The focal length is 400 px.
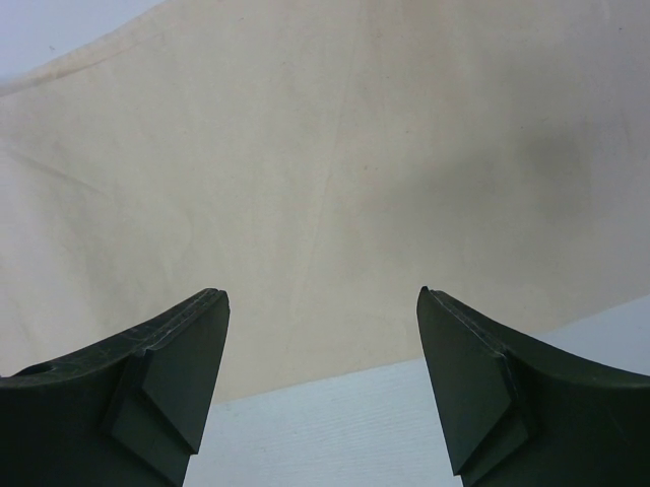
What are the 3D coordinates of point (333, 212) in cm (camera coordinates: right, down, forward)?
(1.0, -2.3, 29.4)

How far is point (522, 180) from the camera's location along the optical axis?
0.869 ft

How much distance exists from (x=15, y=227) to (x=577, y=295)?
44.7 cm

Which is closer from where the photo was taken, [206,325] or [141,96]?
[206,325]

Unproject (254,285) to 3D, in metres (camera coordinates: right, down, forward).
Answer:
(-0.052, 0.033, 0.322)

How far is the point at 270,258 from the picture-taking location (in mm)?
313

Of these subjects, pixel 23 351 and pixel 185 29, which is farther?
pixel 23 351

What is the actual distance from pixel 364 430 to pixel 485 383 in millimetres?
284

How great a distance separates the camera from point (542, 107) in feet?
0.82

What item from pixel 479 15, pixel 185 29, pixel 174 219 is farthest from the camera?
pixel 174 219

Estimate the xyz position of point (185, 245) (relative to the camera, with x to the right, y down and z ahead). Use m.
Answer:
(-0.107, 0.001, 0.322)

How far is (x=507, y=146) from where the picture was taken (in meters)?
0.26

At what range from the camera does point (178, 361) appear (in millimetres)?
101

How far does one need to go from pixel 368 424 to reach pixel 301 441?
6.4cm

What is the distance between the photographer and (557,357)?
82 millimetres

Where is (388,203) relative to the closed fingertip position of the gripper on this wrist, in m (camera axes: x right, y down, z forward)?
(0.052, -0.047, 0.136)

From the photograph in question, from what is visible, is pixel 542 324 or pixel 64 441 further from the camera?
pixel 542 324

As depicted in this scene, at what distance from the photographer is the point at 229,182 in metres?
0.30

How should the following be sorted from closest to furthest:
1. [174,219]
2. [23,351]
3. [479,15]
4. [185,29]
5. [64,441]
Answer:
1. [64,441]
2. [479,15]
3. [185,29]
4. [174,219]
5. [23,351]

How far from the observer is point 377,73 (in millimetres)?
264

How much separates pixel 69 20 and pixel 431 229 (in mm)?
300

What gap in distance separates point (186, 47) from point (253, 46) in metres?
0.05

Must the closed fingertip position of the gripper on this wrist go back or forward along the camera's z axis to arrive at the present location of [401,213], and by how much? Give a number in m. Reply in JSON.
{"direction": "forward", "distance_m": 0.137}

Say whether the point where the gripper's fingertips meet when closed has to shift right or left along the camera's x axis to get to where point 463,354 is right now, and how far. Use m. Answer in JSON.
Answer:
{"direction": "right", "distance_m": 0.040}

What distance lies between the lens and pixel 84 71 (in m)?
0.30

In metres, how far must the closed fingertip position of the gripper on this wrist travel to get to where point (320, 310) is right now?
0.17

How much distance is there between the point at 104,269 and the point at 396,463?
0.30 meters
